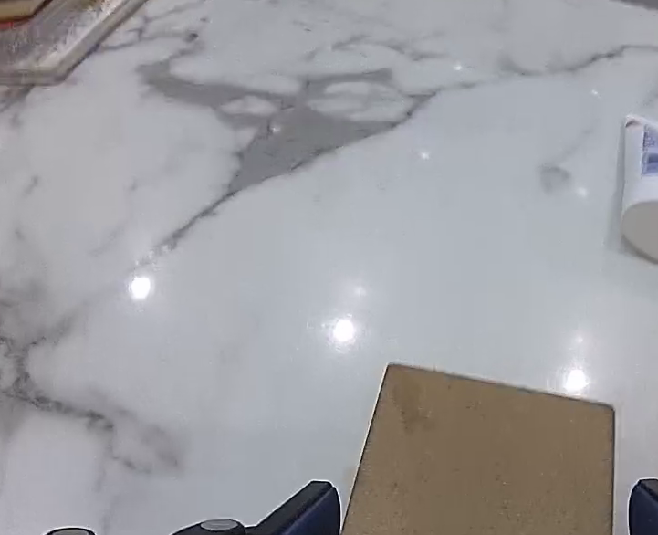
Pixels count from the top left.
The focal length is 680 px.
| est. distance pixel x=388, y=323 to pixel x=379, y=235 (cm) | 4.8 |
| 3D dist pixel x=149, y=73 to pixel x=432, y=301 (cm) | 23.7 |
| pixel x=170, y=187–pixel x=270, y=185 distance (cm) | 4.6 |
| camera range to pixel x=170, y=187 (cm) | 30.2 |
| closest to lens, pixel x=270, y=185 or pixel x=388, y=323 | pixel x=388, y=323 |
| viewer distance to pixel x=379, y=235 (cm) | 27.6 |
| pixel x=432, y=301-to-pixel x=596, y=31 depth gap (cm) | 19.1 |
